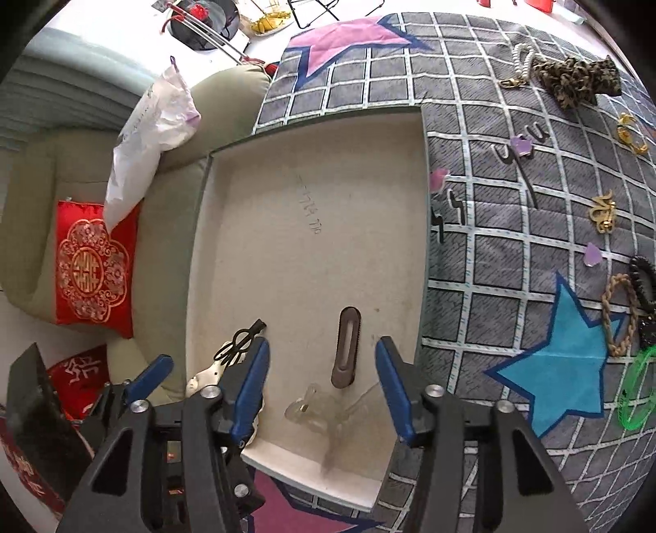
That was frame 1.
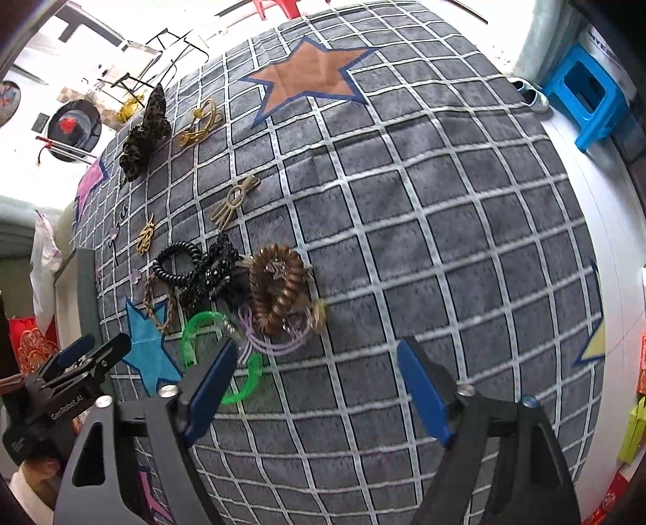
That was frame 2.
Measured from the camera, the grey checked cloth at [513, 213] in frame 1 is thirteen centimetres away.
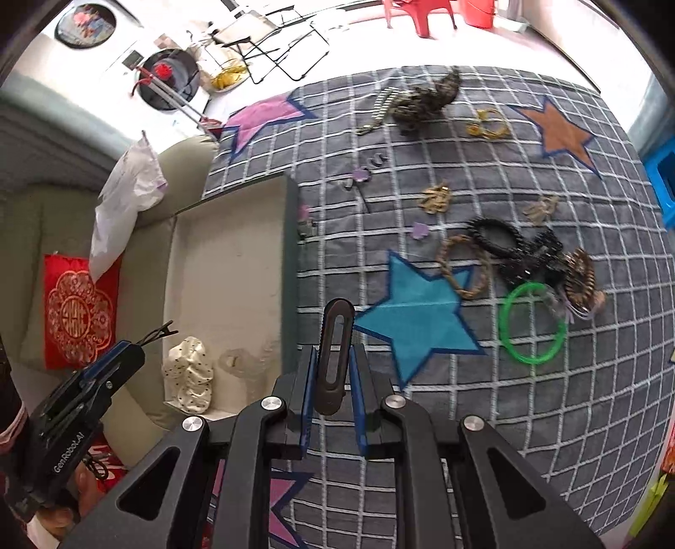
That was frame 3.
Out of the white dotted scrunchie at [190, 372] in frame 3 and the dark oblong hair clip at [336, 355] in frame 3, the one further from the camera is the white dotted scrunchie.
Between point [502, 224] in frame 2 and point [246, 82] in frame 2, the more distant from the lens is point [246, 82] in frame 2.
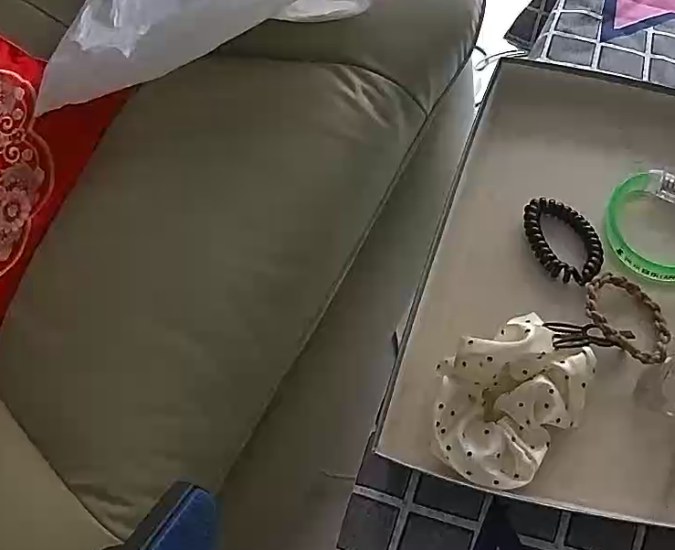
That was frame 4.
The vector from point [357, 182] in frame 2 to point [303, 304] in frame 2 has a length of nine centimetres.
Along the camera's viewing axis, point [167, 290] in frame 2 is twenty-one centimetres out.
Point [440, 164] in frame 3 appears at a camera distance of twenty-five centimetres.
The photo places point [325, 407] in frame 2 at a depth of sixteen centimetres.
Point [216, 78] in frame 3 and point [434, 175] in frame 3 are two hundred twenty-seven centimetres apart.
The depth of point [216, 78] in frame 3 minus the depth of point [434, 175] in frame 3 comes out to one hundred twenty centimetres.
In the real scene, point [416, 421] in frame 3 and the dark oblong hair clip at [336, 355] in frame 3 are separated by seven centimetres, point to point.
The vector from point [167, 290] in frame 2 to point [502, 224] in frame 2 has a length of twenty-nine centimetres.
